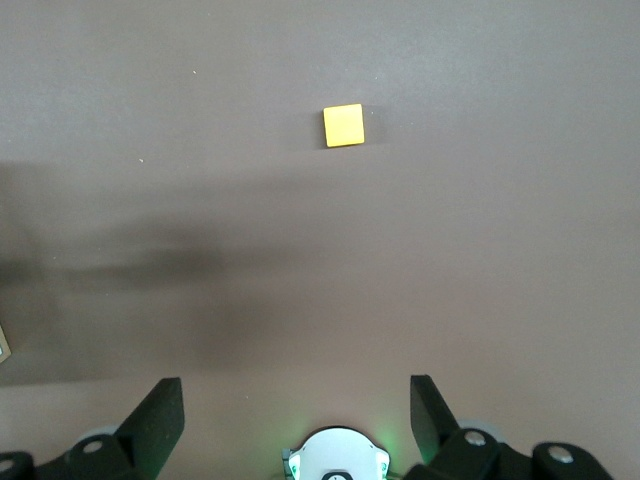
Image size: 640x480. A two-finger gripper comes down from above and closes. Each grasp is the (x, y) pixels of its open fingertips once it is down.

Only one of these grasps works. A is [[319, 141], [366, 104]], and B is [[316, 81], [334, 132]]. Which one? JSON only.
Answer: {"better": "A", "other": "finger_hits_object"}

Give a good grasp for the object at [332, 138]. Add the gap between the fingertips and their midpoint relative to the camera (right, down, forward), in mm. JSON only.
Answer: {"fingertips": [[318, 128], [368, 122]], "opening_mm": 70, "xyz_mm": [30, -163, 544]}

